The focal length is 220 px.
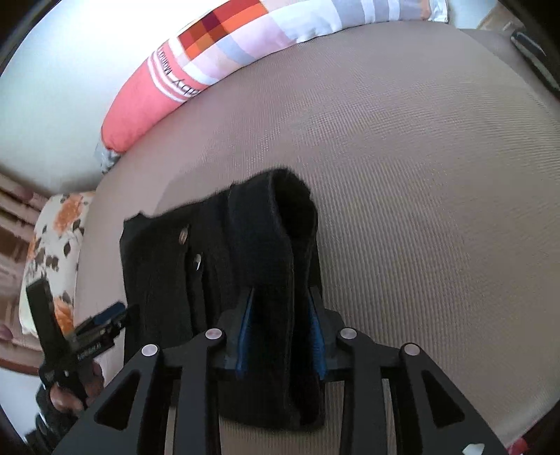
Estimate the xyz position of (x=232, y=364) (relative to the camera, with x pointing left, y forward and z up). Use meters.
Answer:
(0.016, 0.065, -0.045)

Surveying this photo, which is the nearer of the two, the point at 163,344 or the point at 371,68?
the point at 163,344

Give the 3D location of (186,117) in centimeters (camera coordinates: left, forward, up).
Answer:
(18.6, 35.5, 23.9)

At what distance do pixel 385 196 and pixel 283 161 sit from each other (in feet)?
0.34

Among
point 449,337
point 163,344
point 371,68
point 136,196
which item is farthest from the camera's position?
point 136,196

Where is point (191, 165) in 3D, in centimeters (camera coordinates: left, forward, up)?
(12.4, 27.7, 10.2)

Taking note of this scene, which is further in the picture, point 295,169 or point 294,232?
point 295,169

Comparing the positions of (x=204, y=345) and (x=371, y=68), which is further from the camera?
(x=371, y=68)

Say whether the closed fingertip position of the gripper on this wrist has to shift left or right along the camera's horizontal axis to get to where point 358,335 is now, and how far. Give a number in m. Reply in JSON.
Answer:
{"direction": "right", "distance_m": 0.031}

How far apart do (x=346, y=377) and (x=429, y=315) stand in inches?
3.46

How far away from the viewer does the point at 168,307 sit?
6.47 inches

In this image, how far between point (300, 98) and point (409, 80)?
140 millimetres

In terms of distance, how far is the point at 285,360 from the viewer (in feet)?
0.33

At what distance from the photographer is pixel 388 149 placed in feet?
0.52

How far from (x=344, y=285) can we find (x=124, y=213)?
420 millimetres

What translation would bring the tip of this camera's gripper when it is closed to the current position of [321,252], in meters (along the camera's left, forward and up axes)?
(-0.031, 0.028, 0.024)

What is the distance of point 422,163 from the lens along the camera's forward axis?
14.0cm

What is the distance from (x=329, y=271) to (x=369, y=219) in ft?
0.16

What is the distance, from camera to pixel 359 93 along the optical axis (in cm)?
19.0

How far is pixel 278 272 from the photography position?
11.2cm

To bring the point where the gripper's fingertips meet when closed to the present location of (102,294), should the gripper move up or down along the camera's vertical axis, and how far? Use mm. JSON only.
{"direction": "down", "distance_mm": 80}

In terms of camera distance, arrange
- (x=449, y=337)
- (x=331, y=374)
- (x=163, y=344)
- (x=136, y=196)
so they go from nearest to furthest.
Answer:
(x=331, y=374) → (x=449, y=337) → (x=163, y=344) → (x=136, y=196)

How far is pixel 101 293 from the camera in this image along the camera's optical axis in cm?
31.6

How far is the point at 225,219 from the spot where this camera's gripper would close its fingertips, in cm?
6.3

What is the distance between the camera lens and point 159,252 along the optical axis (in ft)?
0.60

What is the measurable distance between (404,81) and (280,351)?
0.29 m

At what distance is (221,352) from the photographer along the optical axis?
2.79 inches
